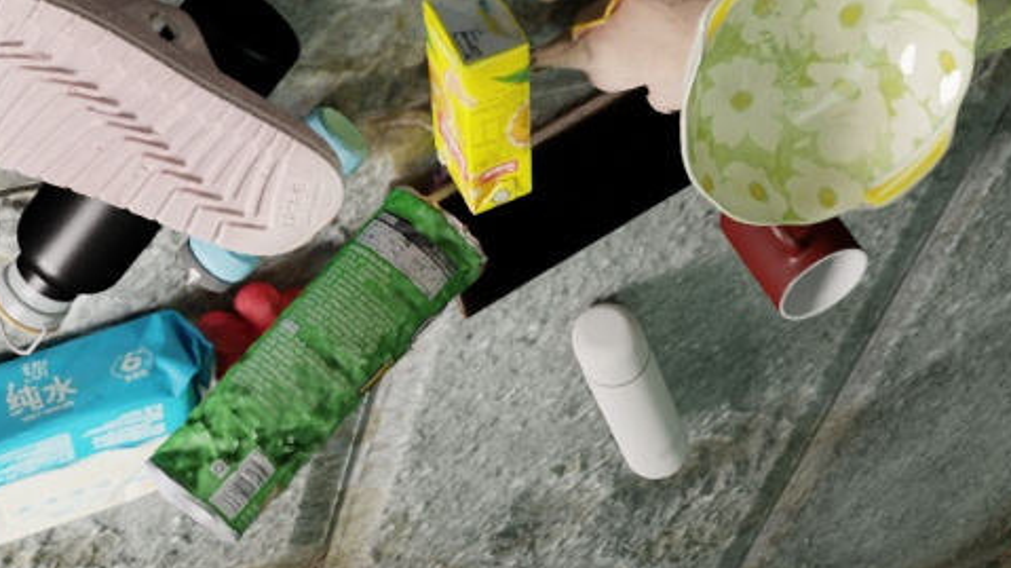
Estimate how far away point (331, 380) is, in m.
1.077
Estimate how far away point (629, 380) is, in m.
1.423
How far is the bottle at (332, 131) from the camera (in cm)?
107.5
